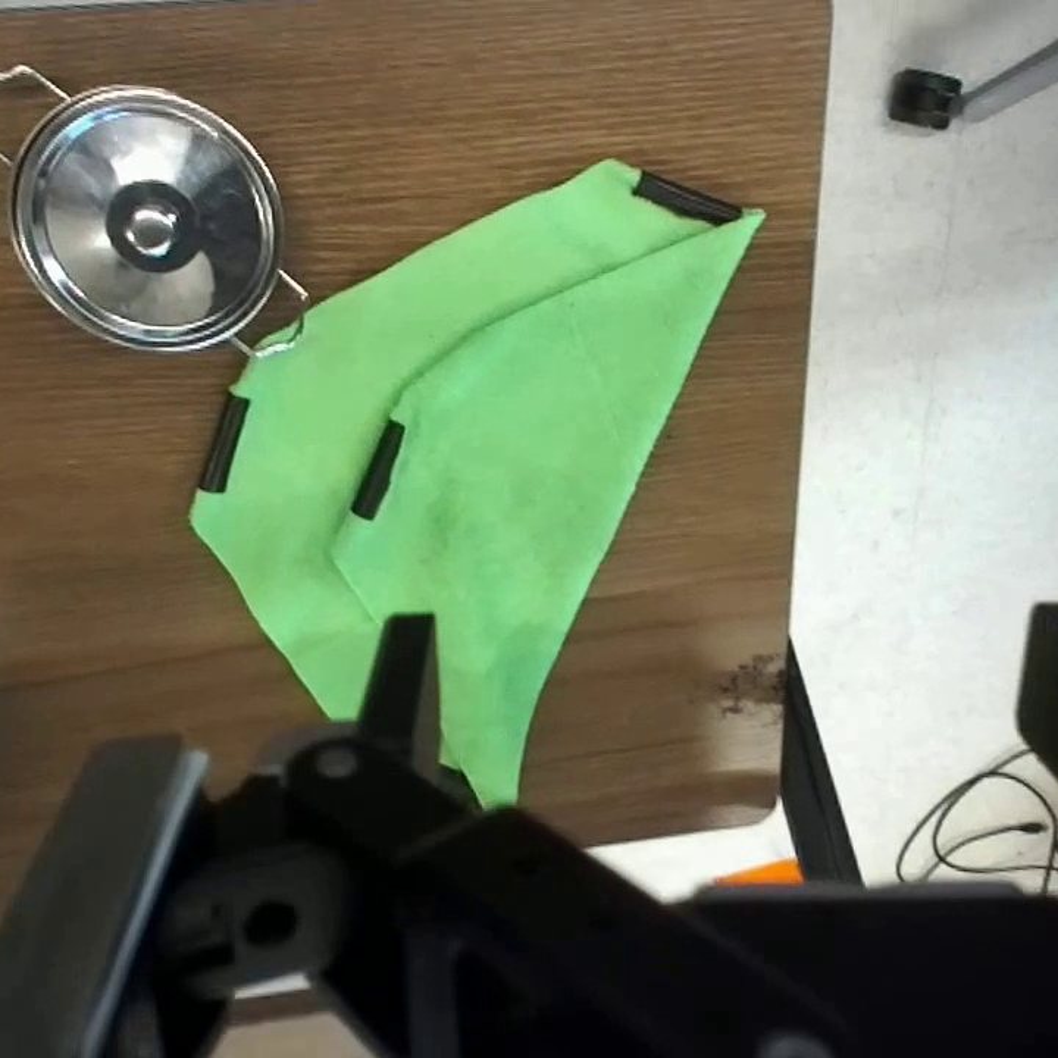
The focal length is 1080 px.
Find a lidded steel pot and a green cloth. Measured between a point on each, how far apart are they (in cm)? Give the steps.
Lidded steel pot: at (149, 221), depth: about 41.8 cm
Green cloth: at (523, 470), depth: about 50.5 cm
Gap across the image: about 17.0 cm
Depth gap = 50.5 - 41.8 = 8.7 cm
Total distance = sqrt(gap across the image^2 + depth gap^2) = sqrt(17.0^2 + 8.7^2) = 19.1 cm
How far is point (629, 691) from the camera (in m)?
0.565
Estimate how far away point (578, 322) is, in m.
0.481
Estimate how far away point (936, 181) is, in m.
1.097
